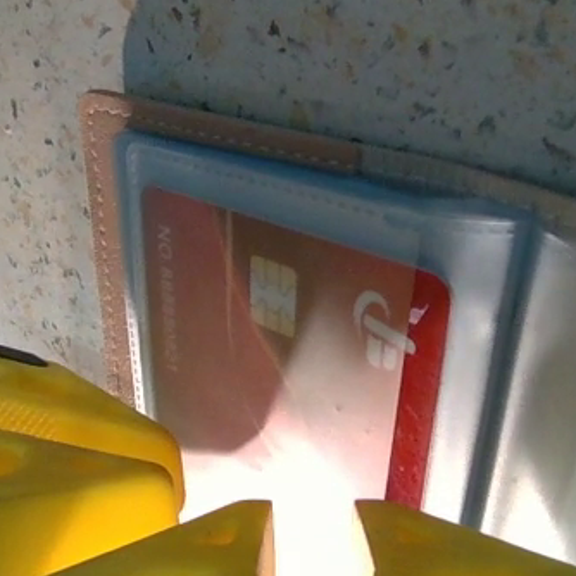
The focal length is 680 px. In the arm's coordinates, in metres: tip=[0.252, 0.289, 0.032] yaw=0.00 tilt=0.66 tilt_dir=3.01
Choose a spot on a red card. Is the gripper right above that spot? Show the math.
Red card: pixel (290, 340)
Where the gripper would land: (349, 499)
Offset right in the picture ≈ -0.010 m
Offset up in the picture ≈ 0.024 m
Picture right, in the arm's axes = (cos(yaw), sin(yaw)) = (cos(0.00), sin(0.00)) = (1.000, 0.000)
Picture up, in the arm's axes = (-sin(yaw), cos(yaw)) = (0.000, 1.000)
Move = offset right · picture right + offset up · picture up = -0.010 · (1.000, 0.000) + 0.024 · (0.000, 1.000) = (-0.010, 0.024) m
New position = tip + move = (0.252, 0.289) + (-0.010, 0.024) = (0.242, 0.313) m
Length of the move = √((-0.010)² + 0.024²) = 0.026 m
Lined up (within 0.02 m)? 0.026 ≥ 0.02, so no
